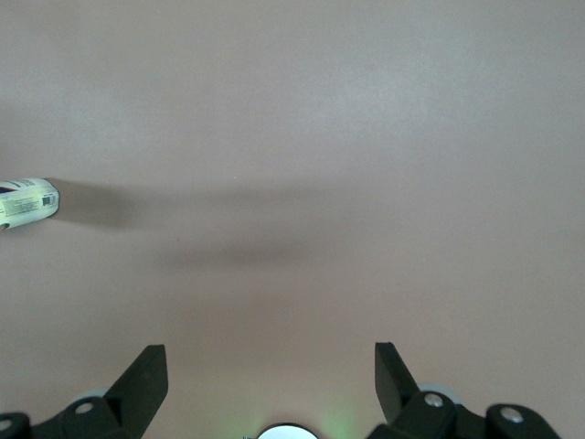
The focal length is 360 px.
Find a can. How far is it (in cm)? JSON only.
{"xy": [29, 200], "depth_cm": 55.0}
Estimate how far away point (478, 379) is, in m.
0.644
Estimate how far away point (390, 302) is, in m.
0.624
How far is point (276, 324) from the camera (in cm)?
65.1
